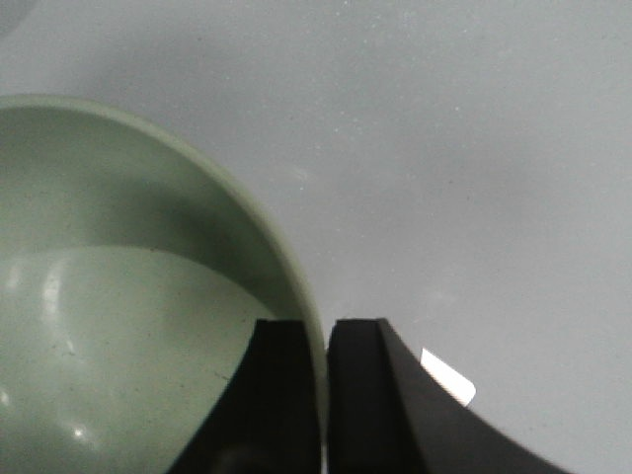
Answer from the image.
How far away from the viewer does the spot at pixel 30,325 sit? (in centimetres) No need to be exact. ~15 cm.
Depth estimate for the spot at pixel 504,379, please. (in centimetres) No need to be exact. ~20 cm.
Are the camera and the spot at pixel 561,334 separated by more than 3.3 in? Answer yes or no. Yes.
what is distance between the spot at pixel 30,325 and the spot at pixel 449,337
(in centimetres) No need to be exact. ~15 cm.
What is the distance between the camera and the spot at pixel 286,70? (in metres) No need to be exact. ~0.21 m.
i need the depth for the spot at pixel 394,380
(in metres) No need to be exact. ~0.09 m.
